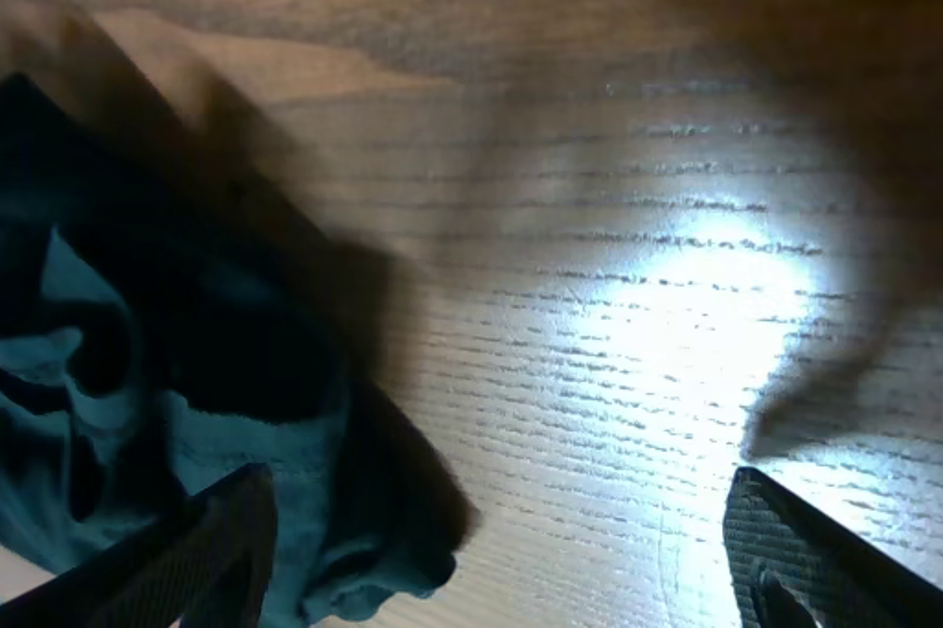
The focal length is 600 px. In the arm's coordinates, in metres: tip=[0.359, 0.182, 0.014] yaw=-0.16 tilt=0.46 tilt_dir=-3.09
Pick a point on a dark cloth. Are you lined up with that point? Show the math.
Dark cloth: pixel (114, 325)
Going straight down, the gripper lands at: (558, 414)
Offset right in the image ~ -0.084 m
Offset up in the image ~ 0.013 m
Image right, in the arm's axes = (cos(yaw), sin(yaw)) = (cos(-0.16), sin(-0.16)) = (0.987, -0.159)
Image up, in the arm's axes = (-sin(yaw), cos(yaw)) = (0.159, 0.987)
Move = offset right * image right + offset up * image up = -0.084 * (0.987, -0.159) + 0.013 * (0.159, 0.987) = (-0.081, 0.026) m
Goal = tip + move = (0.359, 0.182) + (-0.081, 0.026) = (0.278, 0.208) m
Distance to move = sqrt((-0.081)**2 + 0.026**2) = 0.085 m
Lined up (within 0.02 m)? 0.085 >= 0.02, so no
